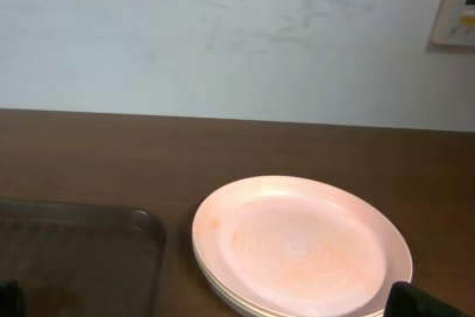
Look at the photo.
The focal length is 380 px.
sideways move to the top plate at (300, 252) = Right by 0.089 metres.
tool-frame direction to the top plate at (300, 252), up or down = Down.
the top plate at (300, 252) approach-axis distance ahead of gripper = 0.211 metres.
